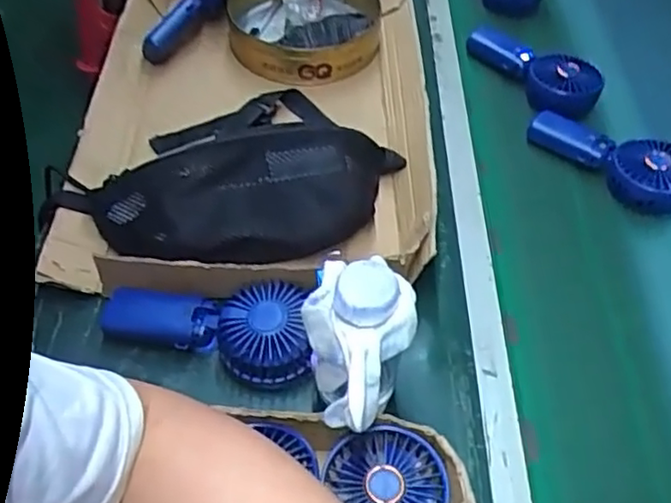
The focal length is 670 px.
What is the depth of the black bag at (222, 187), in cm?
61.9
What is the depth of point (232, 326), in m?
0.528
